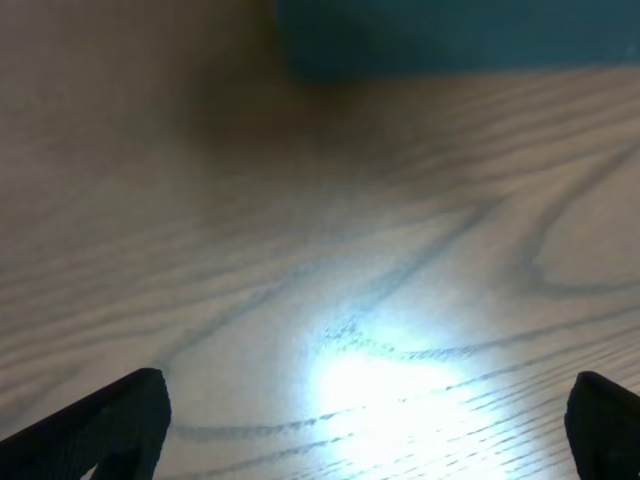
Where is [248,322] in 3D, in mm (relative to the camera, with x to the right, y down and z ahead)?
(-34, 40, 217)

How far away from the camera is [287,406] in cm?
22.2

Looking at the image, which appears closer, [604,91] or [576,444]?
[576,444]

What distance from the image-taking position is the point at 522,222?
212mm

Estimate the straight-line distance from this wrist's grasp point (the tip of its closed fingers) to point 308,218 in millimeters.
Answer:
126

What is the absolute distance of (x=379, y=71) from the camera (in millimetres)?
205

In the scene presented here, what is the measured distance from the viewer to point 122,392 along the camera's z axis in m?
0.09

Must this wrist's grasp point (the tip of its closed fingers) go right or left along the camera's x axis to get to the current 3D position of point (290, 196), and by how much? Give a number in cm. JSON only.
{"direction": "left", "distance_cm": 2.3}

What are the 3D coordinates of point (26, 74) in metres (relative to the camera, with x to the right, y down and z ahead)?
(-0.131, -0.074, 0.207)

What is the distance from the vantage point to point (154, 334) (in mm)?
218

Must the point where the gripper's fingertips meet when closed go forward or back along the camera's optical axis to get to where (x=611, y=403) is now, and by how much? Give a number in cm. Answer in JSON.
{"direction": "back", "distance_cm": 2.1}

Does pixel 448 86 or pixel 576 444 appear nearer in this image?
pixel 576 444

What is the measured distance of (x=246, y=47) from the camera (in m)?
0.20

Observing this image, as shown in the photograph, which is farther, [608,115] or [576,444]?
[608,115]

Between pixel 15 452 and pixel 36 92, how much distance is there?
7.51 inches

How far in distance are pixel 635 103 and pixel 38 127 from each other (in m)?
0.29

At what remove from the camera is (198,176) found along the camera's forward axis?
21.1cm

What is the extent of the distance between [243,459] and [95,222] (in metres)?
0.14

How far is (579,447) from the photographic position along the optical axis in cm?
8.5

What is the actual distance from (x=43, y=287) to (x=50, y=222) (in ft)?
0.10

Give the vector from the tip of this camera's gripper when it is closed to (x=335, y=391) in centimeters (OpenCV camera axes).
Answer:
(-0.1, 4.3, 12.6)

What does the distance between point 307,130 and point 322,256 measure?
0.201ft

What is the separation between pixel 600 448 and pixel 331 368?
0.500 ft

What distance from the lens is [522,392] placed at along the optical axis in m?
0.22

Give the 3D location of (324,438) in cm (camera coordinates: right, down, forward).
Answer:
(0.3, 10.2, 22.4)
